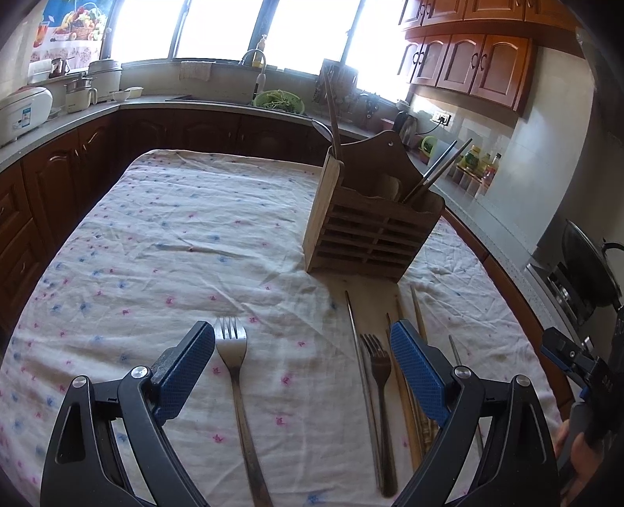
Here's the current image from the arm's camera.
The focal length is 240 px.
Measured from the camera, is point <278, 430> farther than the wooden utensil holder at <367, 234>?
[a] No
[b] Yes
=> [a] No
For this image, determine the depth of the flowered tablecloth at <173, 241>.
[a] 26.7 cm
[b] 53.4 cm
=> [a] 26.7 cm
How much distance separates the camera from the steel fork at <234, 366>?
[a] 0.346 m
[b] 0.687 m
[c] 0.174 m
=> [c] 0.174 m
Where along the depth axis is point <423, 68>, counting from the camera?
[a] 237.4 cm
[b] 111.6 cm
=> [b] 111.6 cm
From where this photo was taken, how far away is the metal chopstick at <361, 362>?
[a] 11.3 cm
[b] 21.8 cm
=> [b] 21.8 cm
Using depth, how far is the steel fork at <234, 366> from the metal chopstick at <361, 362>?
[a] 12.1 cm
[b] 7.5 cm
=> [a] 12.1 cm
